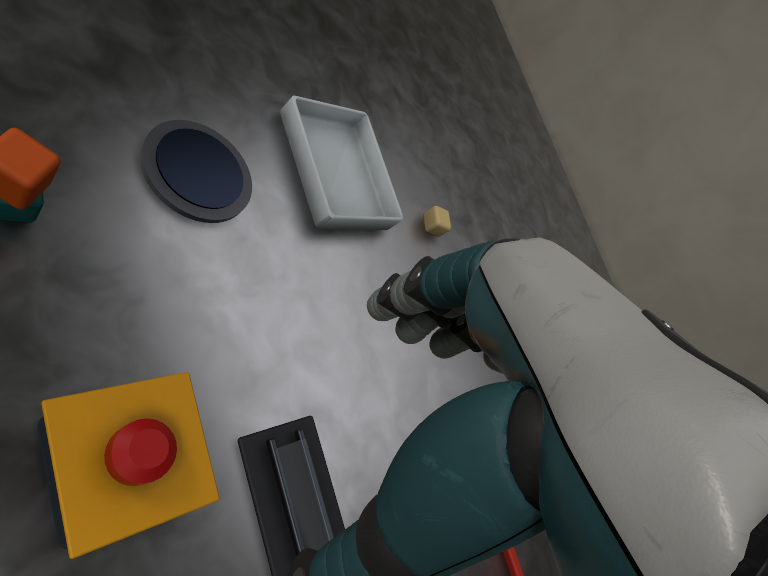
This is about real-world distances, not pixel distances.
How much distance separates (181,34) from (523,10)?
3883mm

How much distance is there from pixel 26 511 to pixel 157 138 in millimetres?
366

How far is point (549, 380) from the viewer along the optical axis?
0.308 feet

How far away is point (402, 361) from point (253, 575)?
0.308 m

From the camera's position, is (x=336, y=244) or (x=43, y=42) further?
(x=336, y=244)

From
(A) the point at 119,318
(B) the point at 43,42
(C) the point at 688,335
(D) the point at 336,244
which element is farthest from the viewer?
(C) the point at 688,335

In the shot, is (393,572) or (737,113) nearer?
(393,572)

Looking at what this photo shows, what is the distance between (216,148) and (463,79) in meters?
0.707

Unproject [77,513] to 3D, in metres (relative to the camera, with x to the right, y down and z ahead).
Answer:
(-0.208, 0.153, 0.356)

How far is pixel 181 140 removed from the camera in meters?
0.571

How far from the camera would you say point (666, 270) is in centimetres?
333.2

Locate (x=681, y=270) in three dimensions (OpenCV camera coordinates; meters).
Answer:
(1.858, -0.109, 3.273)

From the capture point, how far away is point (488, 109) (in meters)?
1.160

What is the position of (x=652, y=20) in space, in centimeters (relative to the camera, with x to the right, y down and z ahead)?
(168.2, -167.6, 328.3)

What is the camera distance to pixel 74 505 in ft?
1.169

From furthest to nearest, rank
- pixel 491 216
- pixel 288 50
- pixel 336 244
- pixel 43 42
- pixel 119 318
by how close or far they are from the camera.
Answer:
pixel 491 216, pixel 288 50, pixel 336 244, pixel 43 42, pixel 119 318

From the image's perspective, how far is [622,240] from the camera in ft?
11.497

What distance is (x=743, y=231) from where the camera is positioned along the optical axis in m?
3.035

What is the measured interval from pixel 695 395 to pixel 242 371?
1.629 feet

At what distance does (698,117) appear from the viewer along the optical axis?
3.149 metres

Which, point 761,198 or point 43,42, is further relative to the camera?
point 761,198

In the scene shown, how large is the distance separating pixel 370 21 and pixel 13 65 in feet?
2.078

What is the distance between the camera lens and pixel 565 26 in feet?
12.019
